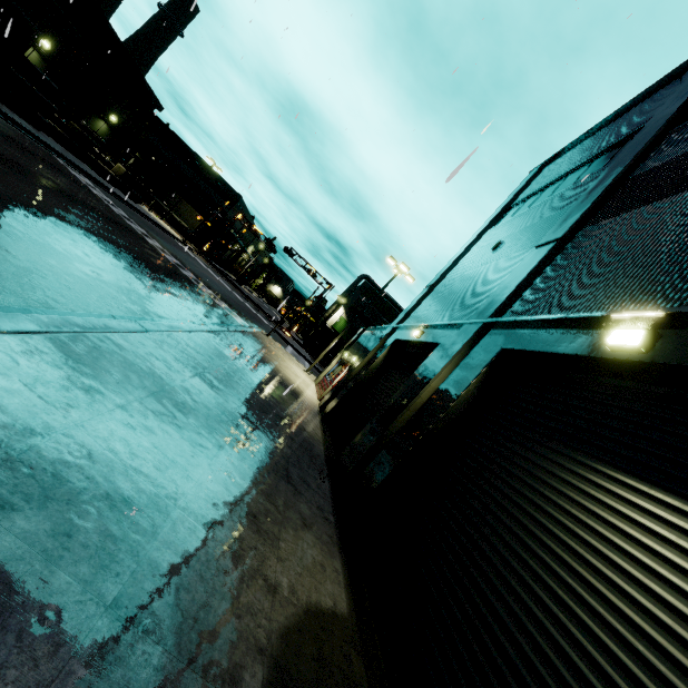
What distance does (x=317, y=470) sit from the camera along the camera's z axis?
7.96 m

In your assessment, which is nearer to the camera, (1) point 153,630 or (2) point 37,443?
(1) point 153,630

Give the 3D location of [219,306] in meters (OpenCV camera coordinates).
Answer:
(-7.36, -2.19, 21.04)

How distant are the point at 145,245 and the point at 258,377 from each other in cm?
1219

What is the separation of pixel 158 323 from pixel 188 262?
24.3 m

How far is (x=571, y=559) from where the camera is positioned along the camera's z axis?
335 centimetres

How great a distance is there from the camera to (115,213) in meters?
20.0

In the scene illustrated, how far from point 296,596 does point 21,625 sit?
2.54m

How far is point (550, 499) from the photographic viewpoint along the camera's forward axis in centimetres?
400

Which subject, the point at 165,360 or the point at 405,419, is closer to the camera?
the point at 165,360

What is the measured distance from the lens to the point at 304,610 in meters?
3.62

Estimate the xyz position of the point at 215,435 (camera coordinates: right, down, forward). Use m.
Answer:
(-1.97, 1.41, 5.42)

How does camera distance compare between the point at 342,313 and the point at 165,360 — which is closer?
the point at 165,360

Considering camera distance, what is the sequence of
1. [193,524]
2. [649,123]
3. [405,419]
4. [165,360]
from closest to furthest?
[193,524] → [165,360] → [405,419] → [649,123]

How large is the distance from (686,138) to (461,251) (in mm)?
9170

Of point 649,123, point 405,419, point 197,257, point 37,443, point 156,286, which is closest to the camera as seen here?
point 37,443

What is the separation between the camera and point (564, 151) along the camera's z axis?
591 inches

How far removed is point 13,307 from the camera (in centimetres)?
452

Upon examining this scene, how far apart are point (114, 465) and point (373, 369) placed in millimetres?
11859

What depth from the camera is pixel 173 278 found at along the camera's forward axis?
16446mm

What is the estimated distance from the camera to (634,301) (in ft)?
15.8

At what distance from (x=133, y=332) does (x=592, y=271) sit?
8.17 m

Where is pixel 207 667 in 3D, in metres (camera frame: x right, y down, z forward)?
(-0.92, 2.19, 2.37)
